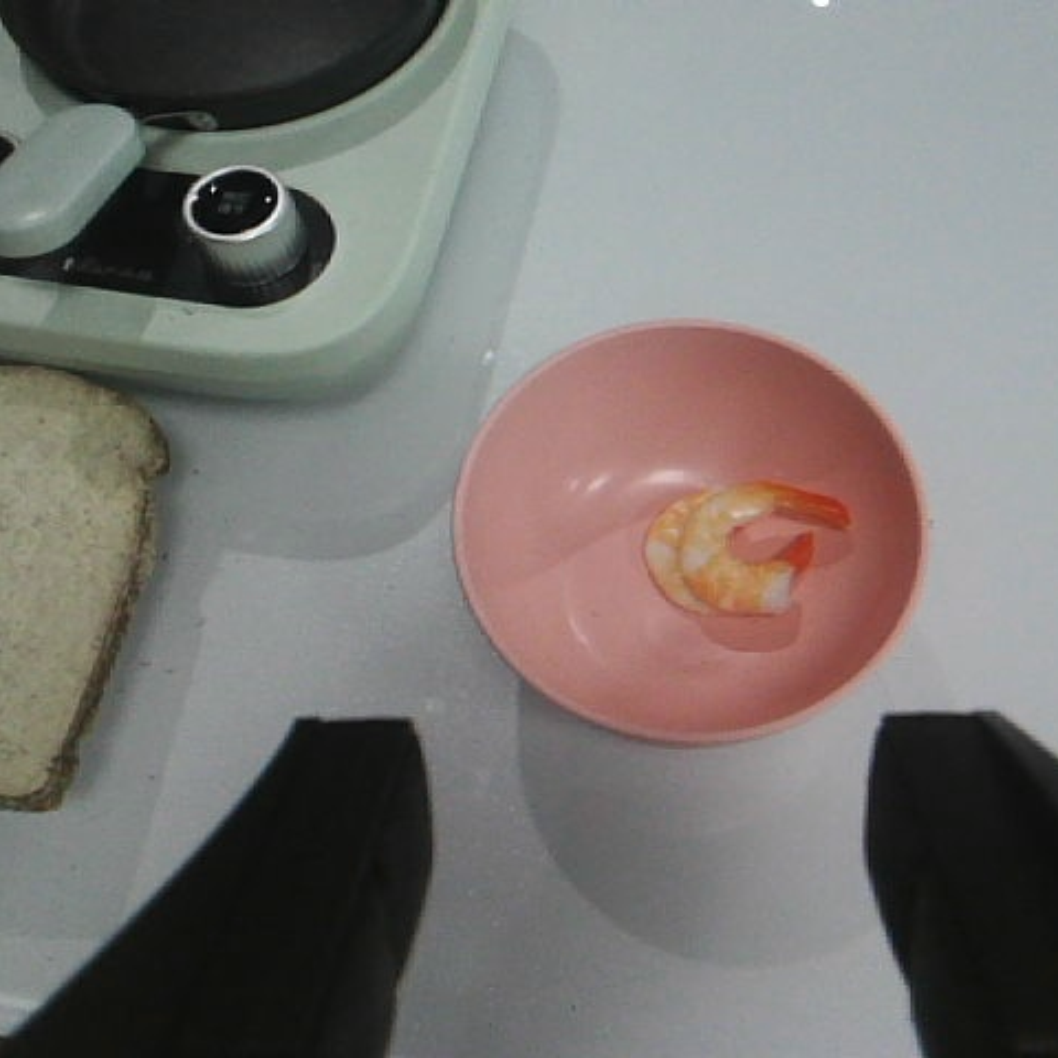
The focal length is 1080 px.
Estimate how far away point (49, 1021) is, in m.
0.072
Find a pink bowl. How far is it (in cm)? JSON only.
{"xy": [653, 413], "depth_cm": 35.3}
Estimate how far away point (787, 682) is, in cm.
32.6
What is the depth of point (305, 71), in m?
0.373
